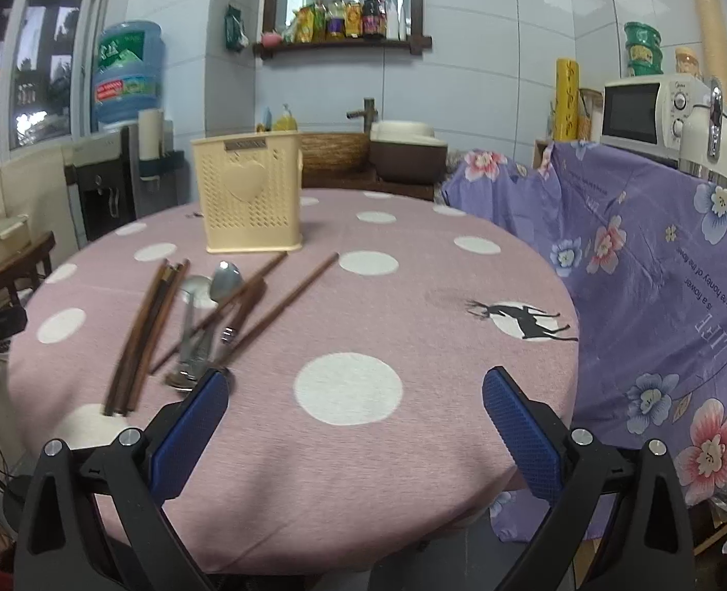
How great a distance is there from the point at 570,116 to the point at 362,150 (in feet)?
2.705

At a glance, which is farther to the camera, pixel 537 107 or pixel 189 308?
pixel 537 107

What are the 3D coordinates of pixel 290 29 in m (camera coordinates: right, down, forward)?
(-0.298, -1.107, 0.946)

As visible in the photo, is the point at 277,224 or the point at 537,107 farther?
the point at 537,107

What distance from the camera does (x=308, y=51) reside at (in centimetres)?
106.2

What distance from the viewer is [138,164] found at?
2.548ft

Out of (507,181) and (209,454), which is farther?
(507,181)

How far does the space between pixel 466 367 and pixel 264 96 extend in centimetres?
145.0

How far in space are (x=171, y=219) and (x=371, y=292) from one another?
1.613ft

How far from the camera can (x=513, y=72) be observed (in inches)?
39.01

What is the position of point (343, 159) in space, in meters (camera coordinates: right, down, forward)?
(-0.061, -0.431, 0.943)

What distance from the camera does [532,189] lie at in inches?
32.22

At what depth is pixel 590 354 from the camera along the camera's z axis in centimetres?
60.4

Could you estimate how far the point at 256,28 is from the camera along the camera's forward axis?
99.5 centimetres

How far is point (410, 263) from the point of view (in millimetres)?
384

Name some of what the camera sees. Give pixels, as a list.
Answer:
- purple cloth (663, 267)

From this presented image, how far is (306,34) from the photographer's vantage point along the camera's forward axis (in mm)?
954

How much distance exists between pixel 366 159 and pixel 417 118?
39.3cm
